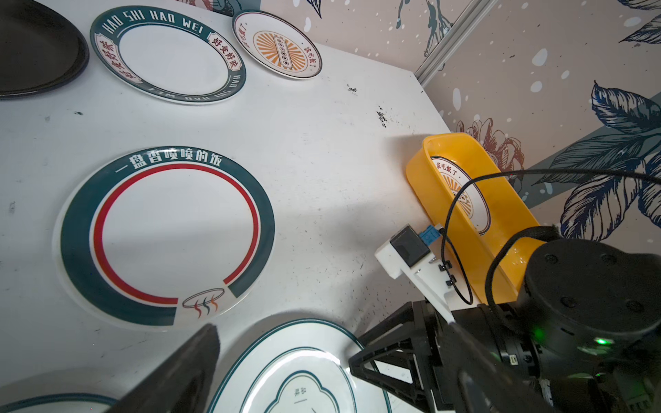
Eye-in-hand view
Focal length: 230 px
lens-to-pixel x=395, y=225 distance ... 15.6 inches
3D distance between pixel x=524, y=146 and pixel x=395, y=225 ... 18.8 inches
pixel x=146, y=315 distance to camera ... 7.4 inches
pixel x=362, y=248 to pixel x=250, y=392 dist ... 8.0 inches
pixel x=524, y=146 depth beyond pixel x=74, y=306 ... 16.5 inches
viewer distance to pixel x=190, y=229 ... 9.8 inches
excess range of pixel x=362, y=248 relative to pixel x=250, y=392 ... 5.5 inches
